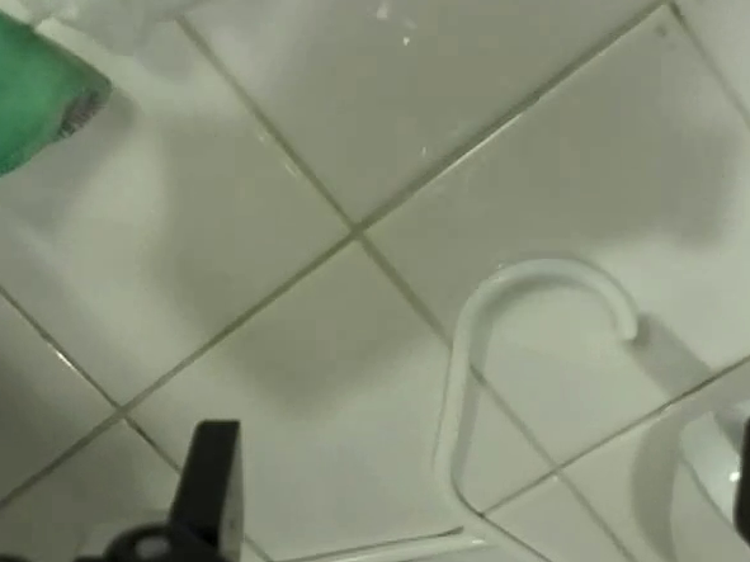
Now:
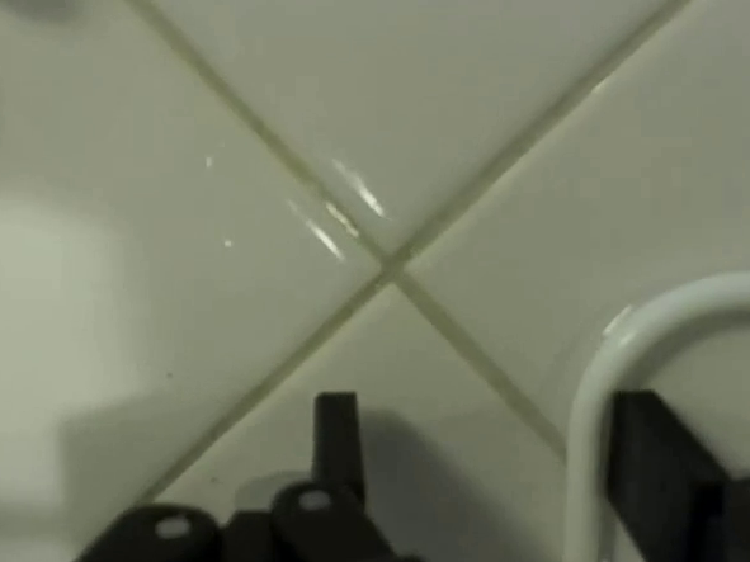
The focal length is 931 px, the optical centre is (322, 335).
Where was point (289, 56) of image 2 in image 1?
[307, 110]
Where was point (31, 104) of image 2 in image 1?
[160, 123]
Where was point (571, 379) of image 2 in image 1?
[458, 304]
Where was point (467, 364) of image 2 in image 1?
[396, 289]
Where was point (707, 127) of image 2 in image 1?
[541, 172]
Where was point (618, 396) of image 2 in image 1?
[476, 317]
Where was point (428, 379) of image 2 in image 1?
[373, 295]
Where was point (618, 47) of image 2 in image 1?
[493, 124]
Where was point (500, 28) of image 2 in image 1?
[427, 107]
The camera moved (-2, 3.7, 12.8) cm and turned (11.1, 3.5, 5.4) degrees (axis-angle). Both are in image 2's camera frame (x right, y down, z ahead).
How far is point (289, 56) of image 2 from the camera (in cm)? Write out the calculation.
In image 1: (307, 110)
Lens distortion: small
Without the rotation = (307, 110) rotated by (-11.1, -3.5, -5.4) degrees = (239, 299)
Disparity in y = 299 − 56 = 243 px
Pixels from centre = 299 − 335 = -36 px
Depth = (focal length × move down − pixels from centre × move ahead) ÷ disparity = (931 × 3.7 − (-36) × 12.8) ÷ 243 = (3444.7 − (-460.8)) ÷ 243 = 3905.5 ÷ 243 = 16.1 cm
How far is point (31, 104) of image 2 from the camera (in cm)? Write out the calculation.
In image 1: (160, 123)
Lens distortion: small
Without the rotation = (160, 123) rotated by (-11.1, -3.5, -5.4) degrees = (94, 324)
Disparity in y = 324 − 104 = 220 px
Pixels from centre = 324 − 335 = -11 px
Depth = (focal length × move down − pixels from centre × move ahead) ÷ disparity = (931 × 3.7 − (-11) × 12.8) ÷ 220 = (3444.7 − (-140.8)) ÷ 220 = 3585.5 ÷ 220 = 16.3 cm
